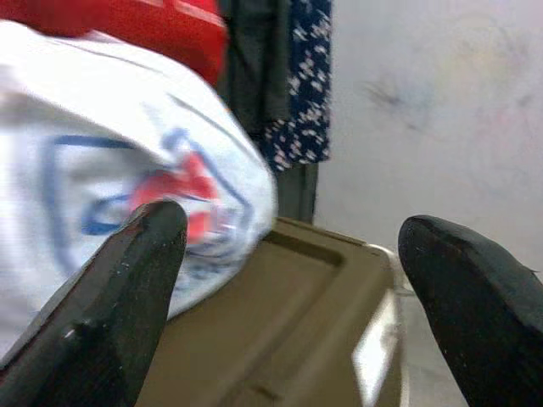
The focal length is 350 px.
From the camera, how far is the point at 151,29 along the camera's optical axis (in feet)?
1.058

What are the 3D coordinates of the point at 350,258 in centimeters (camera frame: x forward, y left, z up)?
(33.9, -7.6, -5.3)

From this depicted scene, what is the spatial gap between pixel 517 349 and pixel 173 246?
7.5 centimetres

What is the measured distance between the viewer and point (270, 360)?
9.24 inches

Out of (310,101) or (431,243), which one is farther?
(310,101)

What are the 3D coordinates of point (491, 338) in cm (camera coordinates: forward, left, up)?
(6.3, -4.1, -2.5)

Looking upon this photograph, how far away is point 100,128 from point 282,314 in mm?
192

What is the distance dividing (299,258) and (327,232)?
0.150 feet

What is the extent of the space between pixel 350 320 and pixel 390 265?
3.95 inches

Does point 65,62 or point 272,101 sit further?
point 272,101

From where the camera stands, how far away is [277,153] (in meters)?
1.007

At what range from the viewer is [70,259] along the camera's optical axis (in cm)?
21.0

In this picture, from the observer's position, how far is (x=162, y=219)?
8.5 centimetres

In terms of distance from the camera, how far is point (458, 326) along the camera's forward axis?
73mm

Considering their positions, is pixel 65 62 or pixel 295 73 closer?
pixel 65 62

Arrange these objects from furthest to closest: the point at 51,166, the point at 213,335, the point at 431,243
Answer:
the point at 213,335 > the point at 51,166 > the point at 431,243

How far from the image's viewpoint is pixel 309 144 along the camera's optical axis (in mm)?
1141

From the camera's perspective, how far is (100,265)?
6.4 centimetres

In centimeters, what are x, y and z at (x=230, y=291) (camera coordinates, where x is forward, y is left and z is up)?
(31.4, 3.9, -8.0)

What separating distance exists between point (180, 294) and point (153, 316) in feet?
0.652

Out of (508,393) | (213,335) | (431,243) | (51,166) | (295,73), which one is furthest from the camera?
(295,73)

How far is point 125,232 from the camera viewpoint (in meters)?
0.075

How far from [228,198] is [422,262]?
0.212 meters
